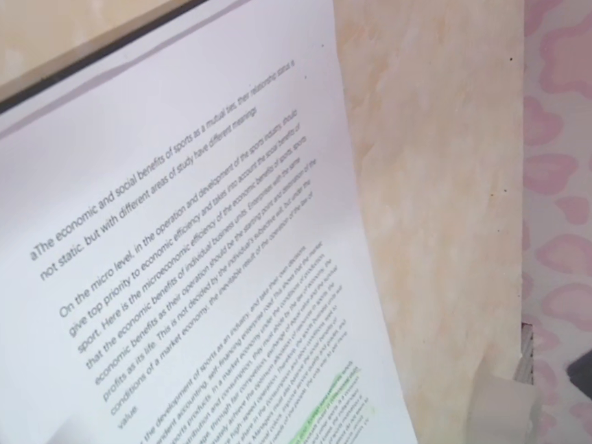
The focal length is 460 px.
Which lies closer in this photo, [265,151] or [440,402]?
[265,151]

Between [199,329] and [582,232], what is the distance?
66.4cm

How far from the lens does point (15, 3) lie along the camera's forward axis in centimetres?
10.8

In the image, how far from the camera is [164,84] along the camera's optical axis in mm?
154

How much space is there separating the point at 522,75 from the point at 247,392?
0.515 metres

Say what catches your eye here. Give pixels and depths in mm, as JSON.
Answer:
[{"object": "files", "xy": [142, 239], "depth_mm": 148}]

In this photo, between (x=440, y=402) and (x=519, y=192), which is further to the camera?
(x=519, y=192)

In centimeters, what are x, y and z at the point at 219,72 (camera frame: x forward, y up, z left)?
(17.8, 5.3, 3.0)

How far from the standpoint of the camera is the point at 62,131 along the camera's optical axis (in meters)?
0.121

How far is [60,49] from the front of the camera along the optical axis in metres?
0.120

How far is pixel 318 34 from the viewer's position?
0.771 feet

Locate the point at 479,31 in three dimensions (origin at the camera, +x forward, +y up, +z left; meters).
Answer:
(0.461, 0.146, -0.140)

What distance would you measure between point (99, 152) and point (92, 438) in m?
0.085

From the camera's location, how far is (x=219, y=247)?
0.607 feet

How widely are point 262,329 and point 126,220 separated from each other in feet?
0.309

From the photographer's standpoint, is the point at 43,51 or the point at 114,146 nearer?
the point at 43,51

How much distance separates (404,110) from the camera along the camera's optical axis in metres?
0.338

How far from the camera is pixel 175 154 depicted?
0.160m
